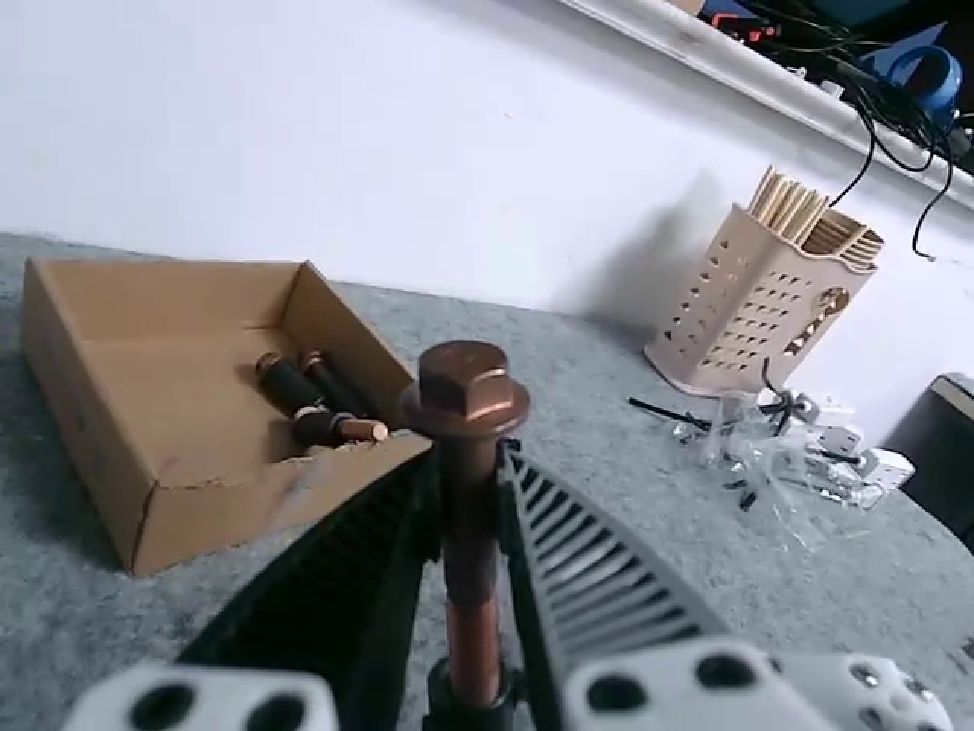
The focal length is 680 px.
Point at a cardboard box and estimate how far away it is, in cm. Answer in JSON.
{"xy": [143, 349], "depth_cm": 36.6}
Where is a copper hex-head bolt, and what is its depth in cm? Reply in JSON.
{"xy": [464, 402], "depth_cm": 10.8}
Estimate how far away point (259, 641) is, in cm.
8.0
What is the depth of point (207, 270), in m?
0.38
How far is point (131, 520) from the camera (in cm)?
25.0
